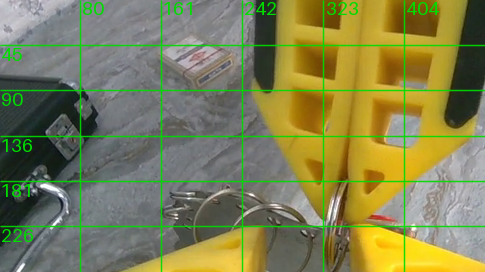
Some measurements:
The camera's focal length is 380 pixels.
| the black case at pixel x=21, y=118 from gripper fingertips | 34.7 cm. |
